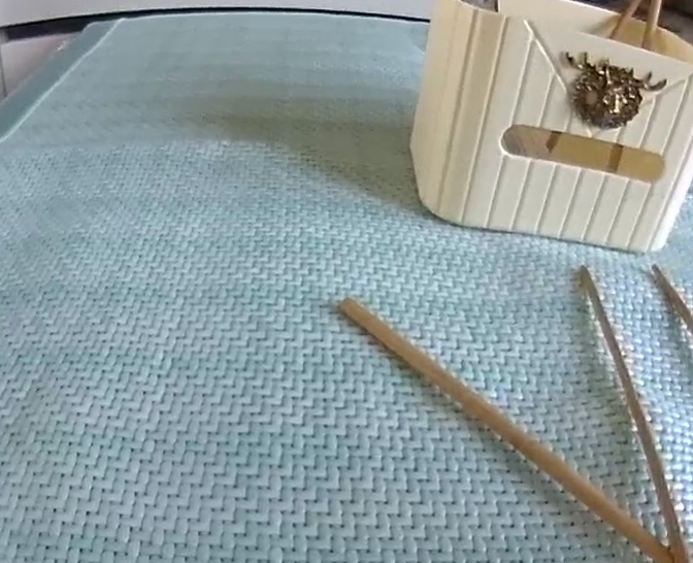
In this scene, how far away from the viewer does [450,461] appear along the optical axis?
22.4 centimetres

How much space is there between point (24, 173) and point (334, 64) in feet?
1.050

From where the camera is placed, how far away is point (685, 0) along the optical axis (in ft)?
3.823

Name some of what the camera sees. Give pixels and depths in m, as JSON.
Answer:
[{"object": "light green mat", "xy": [166, 410], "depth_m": 0.234}, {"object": "cream utensil holder", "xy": [564, 127], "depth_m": 0.323}]

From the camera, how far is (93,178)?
38.3 centimetres

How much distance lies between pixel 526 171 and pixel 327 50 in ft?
1.204

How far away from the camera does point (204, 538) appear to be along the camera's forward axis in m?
0.189

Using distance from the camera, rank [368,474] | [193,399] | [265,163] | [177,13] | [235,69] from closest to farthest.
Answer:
[368,474] → [193,399] → [265,163] → [235,69] → [177,13]

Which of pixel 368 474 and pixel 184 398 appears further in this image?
pixel 184 398

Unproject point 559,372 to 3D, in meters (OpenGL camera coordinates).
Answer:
(0.094, -0.038, -0.269)

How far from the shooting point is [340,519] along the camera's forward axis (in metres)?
0.200

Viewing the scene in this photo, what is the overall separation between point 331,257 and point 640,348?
0.532ft

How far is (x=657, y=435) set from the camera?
237 millimetres

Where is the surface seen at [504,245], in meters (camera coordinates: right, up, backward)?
(0.088, 0.022, -0.353)

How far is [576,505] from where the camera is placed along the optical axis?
212mm

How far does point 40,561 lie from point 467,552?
142mm

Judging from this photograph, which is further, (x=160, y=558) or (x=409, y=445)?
(x=409, y=445)

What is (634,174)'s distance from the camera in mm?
337
